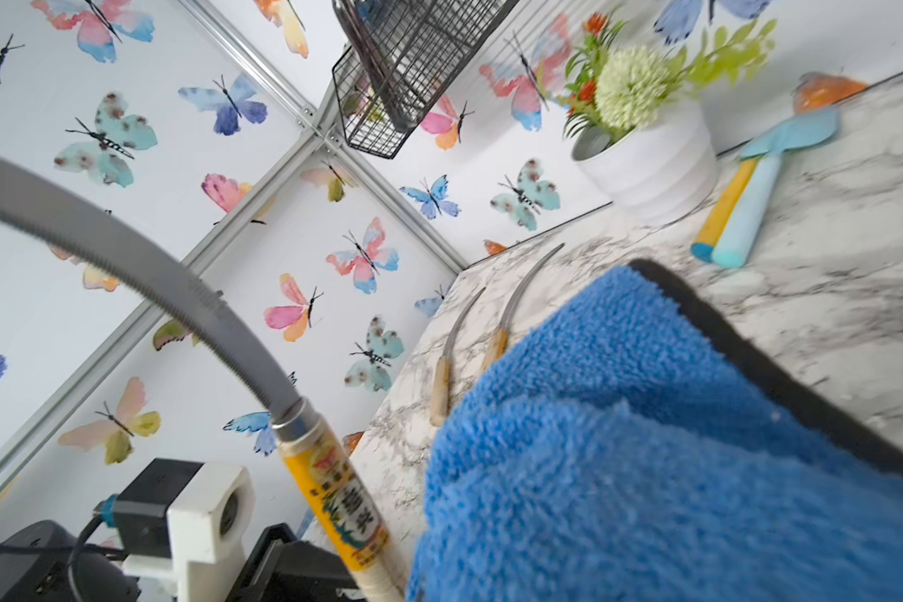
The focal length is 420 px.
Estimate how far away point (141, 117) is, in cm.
69.6
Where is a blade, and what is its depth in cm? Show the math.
Position in the image: (548, 256)
Edges: (499, 326), (551, 250)
Span in the image = sqrt((551 - 499)^2 + (326 - 250)^2) = 92 px
Physical span: about 14.0 cm
Depth = focal length * physical span / span in the image = 420 * 14.0 / 92 = 63.9 cm
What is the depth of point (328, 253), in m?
0.833
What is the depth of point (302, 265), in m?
0.808
